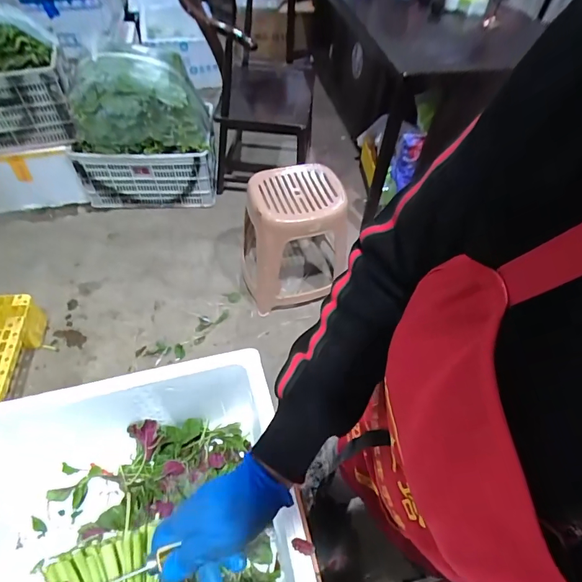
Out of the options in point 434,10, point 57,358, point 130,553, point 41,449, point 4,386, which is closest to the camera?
point 130,553

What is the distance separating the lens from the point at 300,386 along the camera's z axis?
349mm

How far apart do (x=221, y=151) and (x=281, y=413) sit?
1751 mm

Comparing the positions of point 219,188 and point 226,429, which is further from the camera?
point 219,188

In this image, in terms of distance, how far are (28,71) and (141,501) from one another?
1545mm

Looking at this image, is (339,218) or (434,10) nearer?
(339,218)

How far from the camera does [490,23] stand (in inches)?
75.69

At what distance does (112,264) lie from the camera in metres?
1.71

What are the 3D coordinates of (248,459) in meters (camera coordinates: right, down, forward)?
(-0.036, 0.144, 0.342)

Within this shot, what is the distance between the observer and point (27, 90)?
59.72 inches

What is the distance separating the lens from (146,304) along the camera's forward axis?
1.64 metres

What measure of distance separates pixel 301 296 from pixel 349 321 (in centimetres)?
128.2

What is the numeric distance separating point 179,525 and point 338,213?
119.1 centimetres

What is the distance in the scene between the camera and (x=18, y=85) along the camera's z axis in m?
1.50

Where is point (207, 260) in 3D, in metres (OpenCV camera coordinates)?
(-0.384, -0.141, 1.840)

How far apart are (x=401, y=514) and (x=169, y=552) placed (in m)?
0.21

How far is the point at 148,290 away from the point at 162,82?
0.83 m

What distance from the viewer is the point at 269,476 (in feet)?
1.08

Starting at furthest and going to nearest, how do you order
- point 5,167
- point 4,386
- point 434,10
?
point 434,10 > point 5,167 > point 4,386

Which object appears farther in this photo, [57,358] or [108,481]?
[57,358]

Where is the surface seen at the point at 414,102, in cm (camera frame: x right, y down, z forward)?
(54.2, -82.4, 175.1)

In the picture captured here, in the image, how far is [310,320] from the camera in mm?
1648

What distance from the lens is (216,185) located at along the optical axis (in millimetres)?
2027
